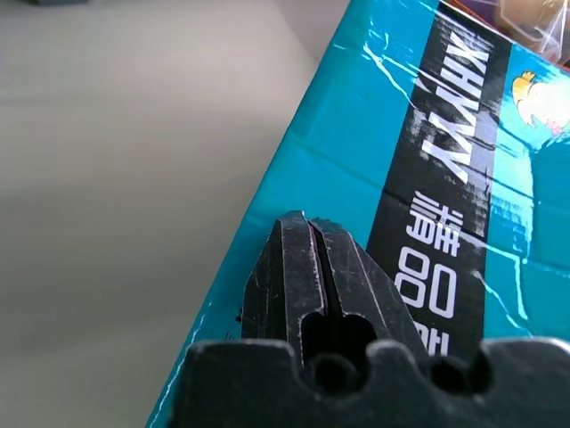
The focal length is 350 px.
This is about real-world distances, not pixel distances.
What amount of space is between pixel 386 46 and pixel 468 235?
89 mm

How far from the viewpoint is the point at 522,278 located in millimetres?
128

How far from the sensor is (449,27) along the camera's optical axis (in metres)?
0.174

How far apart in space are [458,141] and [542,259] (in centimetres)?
5.6

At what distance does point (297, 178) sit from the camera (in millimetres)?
121

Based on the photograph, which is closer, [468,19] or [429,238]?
[429,238]

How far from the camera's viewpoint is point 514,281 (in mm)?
126

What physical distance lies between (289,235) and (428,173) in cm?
8.3

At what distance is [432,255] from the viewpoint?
0.122m

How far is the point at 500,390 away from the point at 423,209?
85 mm

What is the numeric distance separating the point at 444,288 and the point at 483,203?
4.4cm

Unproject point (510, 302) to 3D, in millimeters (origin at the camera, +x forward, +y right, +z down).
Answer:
(122, 80, 31)

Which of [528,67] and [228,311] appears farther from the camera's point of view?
[528,67]

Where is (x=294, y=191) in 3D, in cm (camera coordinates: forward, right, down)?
(11.8, 0.5, -0.7)

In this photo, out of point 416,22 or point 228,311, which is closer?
point 228,311

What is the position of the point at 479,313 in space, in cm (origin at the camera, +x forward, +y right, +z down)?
(11.6, 6.6, 3.3)

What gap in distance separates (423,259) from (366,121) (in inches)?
2.23

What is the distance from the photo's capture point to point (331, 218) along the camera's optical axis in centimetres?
11.8

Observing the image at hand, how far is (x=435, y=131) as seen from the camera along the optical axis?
148 millimetres

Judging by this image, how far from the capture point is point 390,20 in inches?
6.40

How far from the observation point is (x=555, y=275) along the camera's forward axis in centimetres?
13.0
